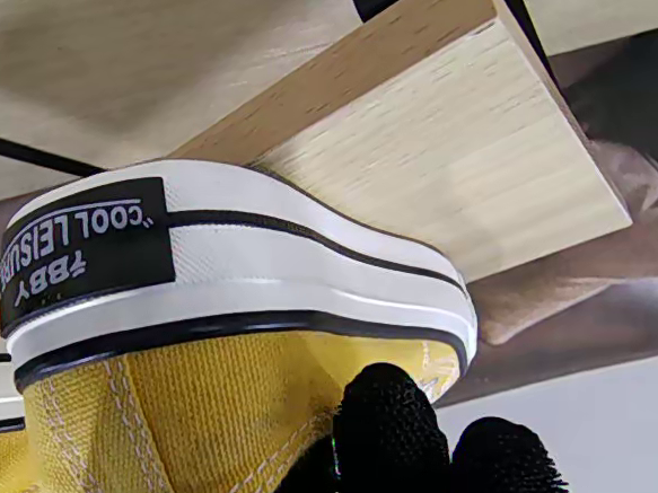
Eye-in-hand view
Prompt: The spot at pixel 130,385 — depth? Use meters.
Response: About 0.089 meters.

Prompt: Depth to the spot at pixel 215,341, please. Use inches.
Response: About 3.7 inches.

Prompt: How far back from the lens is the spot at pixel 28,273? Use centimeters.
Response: Roughly 9.3 centimeters from the viewpoint.

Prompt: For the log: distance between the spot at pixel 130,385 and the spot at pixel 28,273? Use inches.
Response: Looks like 1.0 inches.

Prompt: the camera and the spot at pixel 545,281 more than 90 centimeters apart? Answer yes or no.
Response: no

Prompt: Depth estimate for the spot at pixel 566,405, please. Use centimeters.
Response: Its depth is about 39.5 centimeters.

